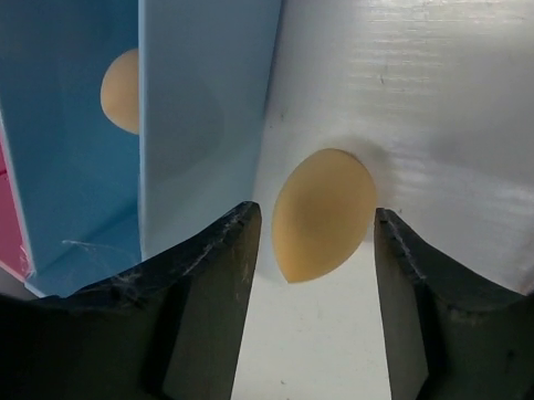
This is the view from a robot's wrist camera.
The peach egg-shaped sponge @ [325, 207]: how wide?
Answer: 1.5 inches
How long is the peach egg-shaped sponge @ [325, 207] at its longest point?
Answer: 2.1 inches
